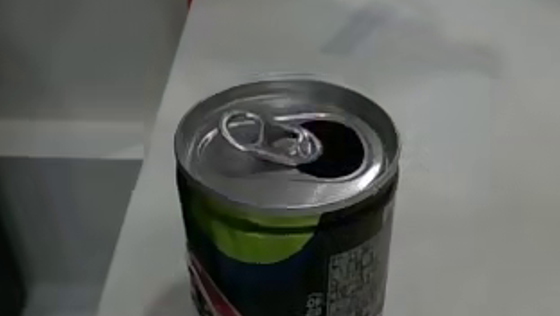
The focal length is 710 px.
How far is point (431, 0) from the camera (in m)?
0.471
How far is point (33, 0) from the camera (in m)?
1.023
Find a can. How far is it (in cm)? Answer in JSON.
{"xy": [289, 212], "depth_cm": 14.4}
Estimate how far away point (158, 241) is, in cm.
27.2
